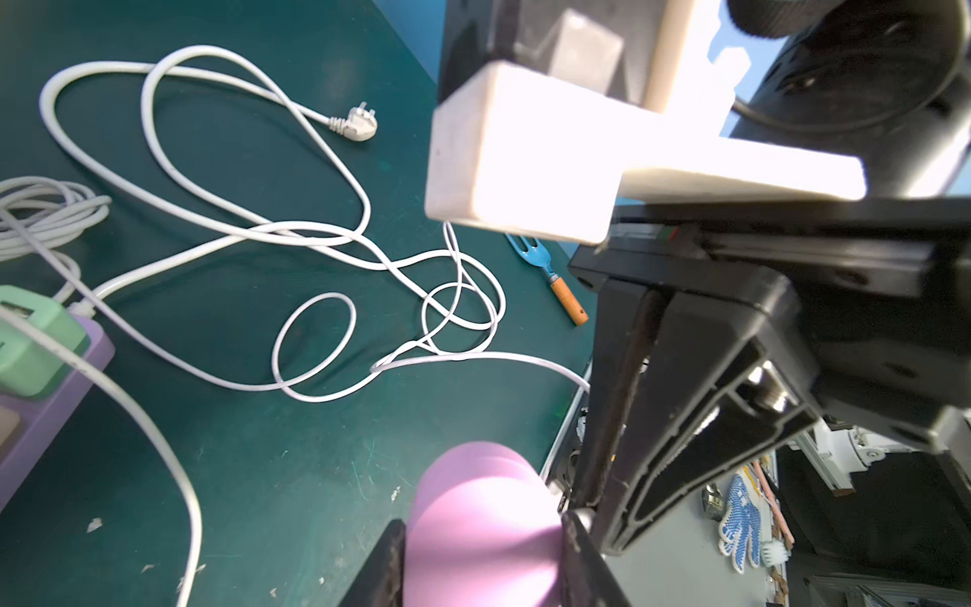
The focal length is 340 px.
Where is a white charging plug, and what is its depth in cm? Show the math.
Pixel: (359, 127)
Edges: (338, 134), (374, 116)
Span in the image = √((374 − 338)² + (134 − 116)²) = 40 px
True span ≈ 4.7 cm
Depth = focal length × true span / span in the image = 340 × 4.7 / 40 = 40.0 cm
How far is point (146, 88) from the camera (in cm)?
29.5
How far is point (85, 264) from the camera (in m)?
0.24
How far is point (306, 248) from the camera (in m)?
0.33
